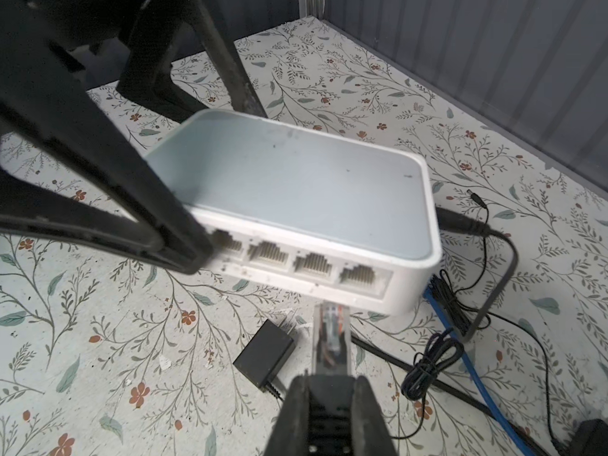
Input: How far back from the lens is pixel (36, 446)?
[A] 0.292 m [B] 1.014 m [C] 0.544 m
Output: [A]
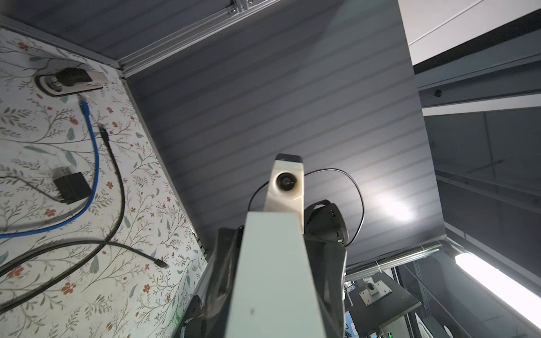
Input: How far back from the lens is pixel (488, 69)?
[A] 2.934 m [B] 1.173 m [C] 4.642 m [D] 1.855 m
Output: [D]
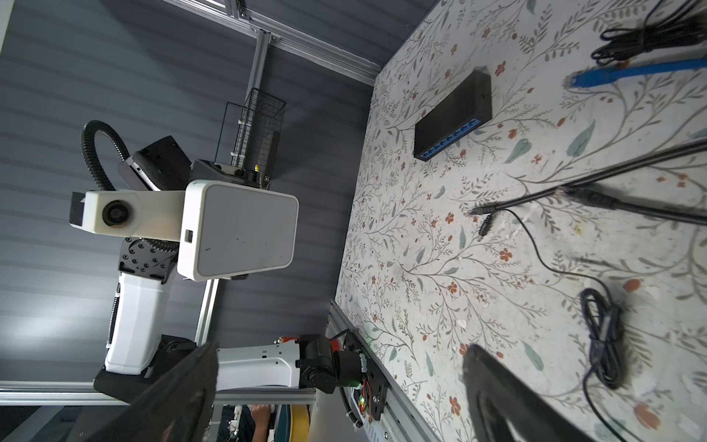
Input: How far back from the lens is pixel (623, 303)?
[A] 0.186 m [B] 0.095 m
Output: [A]
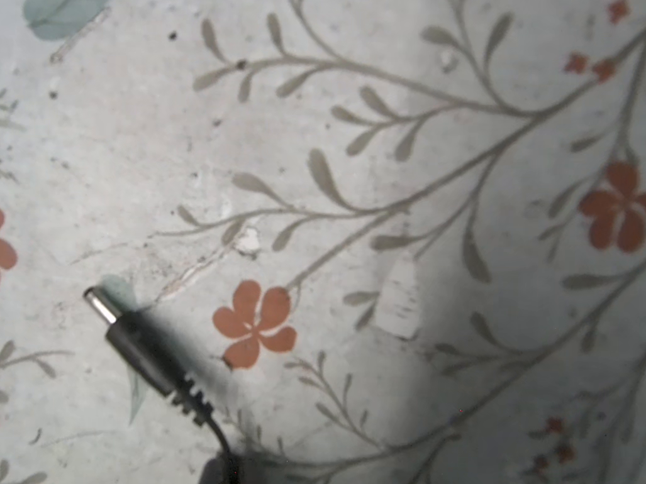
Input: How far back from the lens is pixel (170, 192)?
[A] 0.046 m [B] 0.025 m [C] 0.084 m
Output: [C]
